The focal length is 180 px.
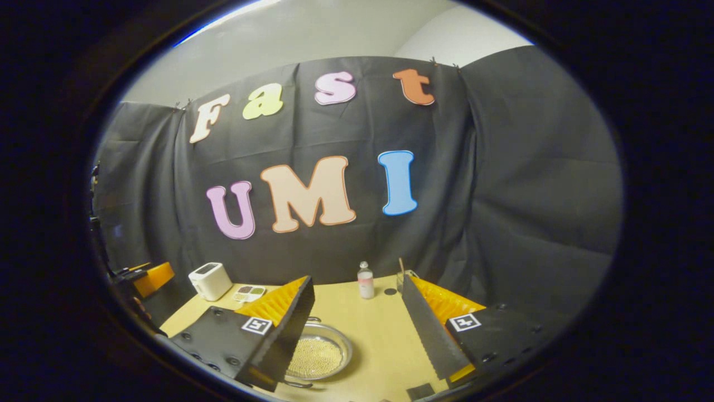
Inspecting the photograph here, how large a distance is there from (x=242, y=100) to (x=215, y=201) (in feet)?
1.913

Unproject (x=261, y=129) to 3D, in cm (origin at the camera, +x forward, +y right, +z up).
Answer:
(64.5, -42.9, 38.2)

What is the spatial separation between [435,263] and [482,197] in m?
0.448

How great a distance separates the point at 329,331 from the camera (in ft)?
1.268

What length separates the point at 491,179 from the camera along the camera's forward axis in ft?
2.055

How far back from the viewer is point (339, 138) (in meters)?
0.705

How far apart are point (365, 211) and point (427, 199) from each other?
0.292m

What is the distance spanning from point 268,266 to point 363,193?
594mm

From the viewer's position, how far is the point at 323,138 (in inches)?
27.51

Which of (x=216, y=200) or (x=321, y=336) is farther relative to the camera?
(x=216, y=200)

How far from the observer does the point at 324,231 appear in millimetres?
752

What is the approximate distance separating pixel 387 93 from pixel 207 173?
96.8 cm

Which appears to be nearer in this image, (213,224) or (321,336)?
(321,336)

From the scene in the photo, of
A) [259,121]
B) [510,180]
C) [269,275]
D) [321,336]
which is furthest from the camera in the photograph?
[269,275]

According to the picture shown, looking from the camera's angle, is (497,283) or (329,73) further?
(329,73)

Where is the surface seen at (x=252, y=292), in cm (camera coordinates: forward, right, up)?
(65.3, -50.1, -47.2)

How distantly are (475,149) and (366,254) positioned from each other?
0.785 m

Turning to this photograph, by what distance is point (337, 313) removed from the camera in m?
0.553

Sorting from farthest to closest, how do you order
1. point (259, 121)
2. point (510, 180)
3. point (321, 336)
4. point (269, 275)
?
point (269, 275)
point (259, 121)
point (510, 180)
point (321, 336)

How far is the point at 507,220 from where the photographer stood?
550 millimetres

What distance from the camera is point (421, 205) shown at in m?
0.782

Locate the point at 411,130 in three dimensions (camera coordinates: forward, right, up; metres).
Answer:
(0.723, 0.245, 0.385)

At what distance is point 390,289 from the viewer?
2.257 feet
